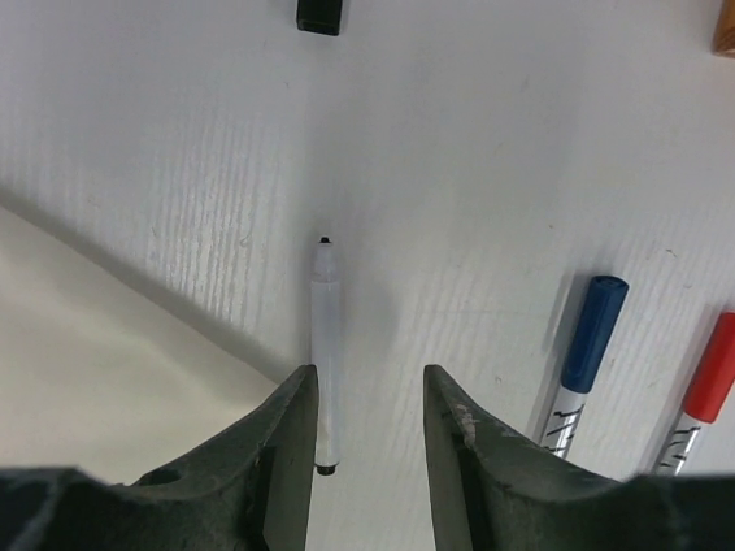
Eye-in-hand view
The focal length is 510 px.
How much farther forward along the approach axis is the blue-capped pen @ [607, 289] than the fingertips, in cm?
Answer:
3 cm
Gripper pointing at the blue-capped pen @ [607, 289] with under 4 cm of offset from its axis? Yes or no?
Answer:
no
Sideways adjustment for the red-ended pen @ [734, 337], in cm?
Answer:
right by 13 cm
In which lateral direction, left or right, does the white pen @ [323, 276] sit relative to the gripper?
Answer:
left
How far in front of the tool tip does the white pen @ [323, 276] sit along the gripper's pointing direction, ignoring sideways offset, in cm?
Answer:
3 cm
